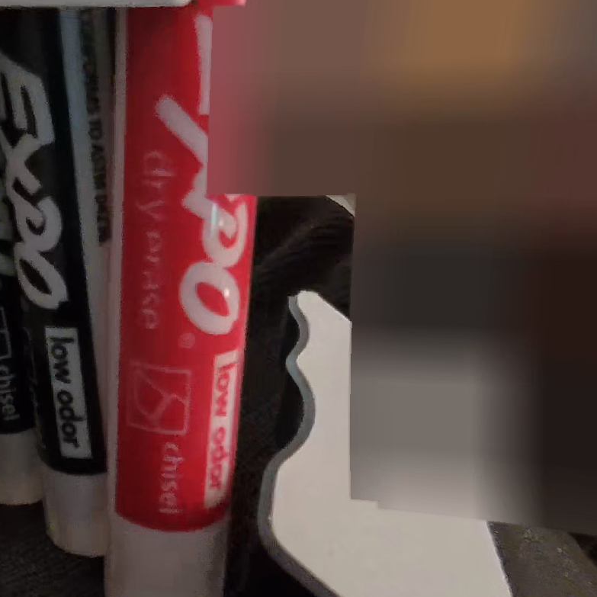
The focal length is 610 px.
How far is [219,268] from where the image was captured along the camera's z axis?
0.071 meters

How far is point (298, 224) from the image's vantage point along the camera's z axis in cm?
35.3

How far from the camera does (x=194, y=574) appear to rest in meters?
0.082

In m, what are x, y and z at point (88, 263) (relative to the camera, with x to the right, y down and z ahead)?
(-0.028, -0.004, 0.078)

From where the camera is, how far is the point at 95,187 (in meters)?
0.076

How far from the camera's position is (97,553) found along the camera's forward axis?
0.310ft

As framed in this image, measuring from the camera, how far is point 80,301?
3.14 inches

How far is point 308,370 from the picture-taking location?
0.106m

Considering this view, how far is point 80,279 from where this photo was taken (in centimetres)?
7.9

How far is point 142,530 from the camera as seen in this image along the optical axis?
0.259 feet
